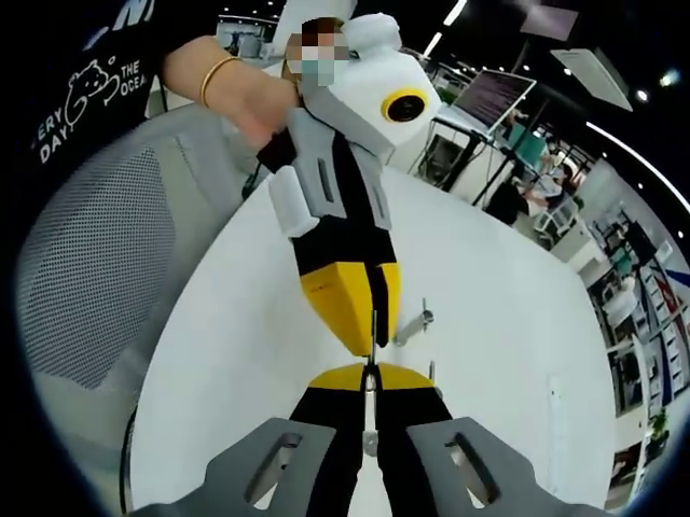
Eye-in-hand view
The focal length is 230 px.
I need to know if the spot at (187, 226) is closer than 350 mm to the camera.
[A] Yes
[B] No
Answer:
[A] Yes
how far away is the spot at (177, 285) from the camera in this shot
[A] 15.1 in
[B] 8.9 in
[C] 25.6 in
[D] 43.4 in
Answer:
[B] 8.9 in
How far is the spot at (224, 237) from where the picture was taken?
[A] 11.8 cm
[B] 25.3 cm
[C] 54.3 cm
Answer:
[B] 25.3 cm
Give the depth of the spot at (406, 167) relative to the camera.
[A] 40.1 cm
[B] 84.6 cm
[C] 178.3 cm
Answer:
[C] 178.3 cm
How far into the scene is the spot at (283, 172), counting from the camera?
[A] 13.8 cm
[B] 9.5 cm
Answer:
[B] 9.5 cm
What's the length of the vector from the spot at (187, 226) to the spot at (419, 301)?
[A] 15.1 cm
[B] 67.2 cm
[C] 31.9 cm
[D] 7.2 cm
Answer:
[C] 31.9 cm
